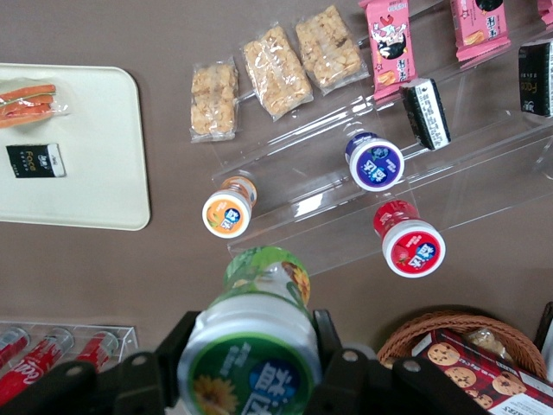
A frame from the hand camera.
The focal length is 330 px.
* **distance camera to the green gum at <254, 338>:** 115 mm.
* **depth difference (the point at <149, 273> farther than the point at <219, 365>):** 502 mm.
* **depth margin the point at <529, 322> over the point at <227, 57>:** 102 mm.
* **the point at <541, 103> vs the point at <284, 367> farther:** The point at <541, 103>.
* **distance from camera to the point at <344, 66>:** 421 mm.
